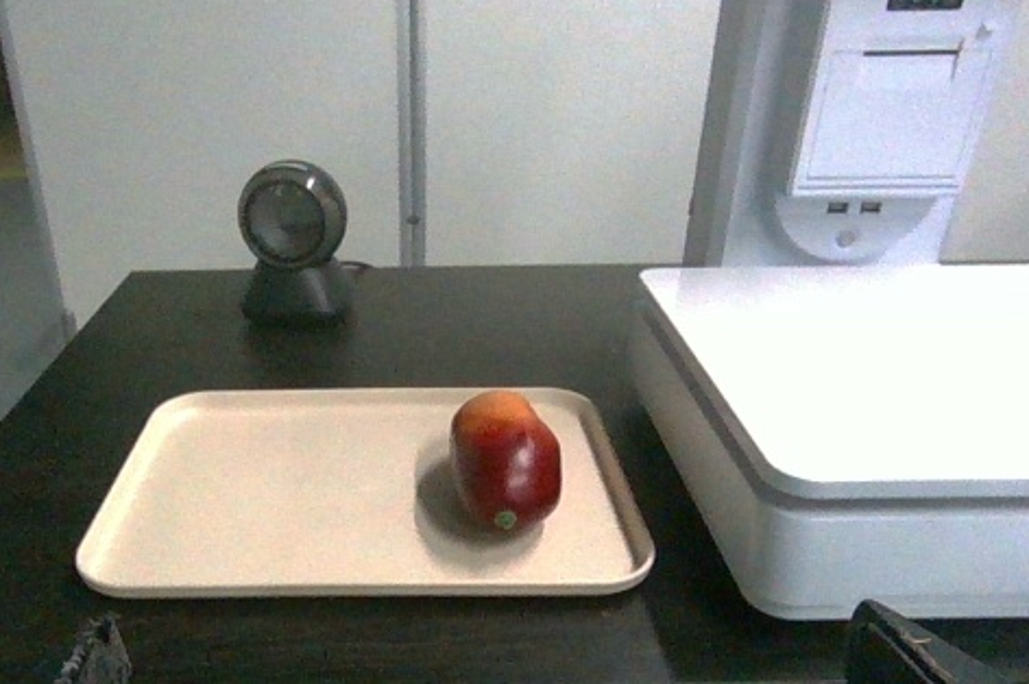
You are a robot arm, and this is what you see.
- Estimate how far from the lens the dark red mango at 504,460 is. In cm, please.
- About 46.0 cm
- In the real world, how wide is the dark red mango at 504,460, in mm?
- About 58 mm
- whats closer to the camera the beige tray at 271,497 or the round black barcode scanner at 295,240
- The beige tray
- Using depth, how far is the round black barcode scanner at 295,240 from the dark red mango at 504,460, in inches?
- About 14.6 in
